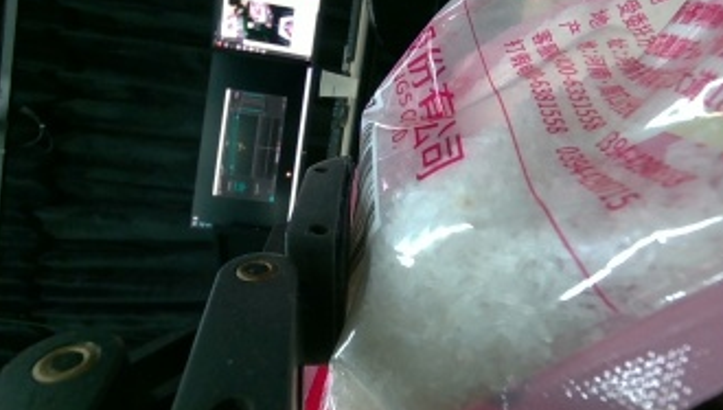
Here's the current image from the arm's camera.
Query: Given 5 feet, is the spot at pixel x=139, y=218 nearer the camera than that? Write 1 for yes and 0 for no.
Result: 0
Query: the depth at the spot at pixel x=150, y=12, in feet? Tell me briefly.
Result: Looks like 6.5 feet.
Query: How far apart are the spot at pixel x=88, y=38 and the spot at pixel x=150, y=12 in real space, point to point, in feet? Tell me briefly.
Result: It comes to 0.9 feet.
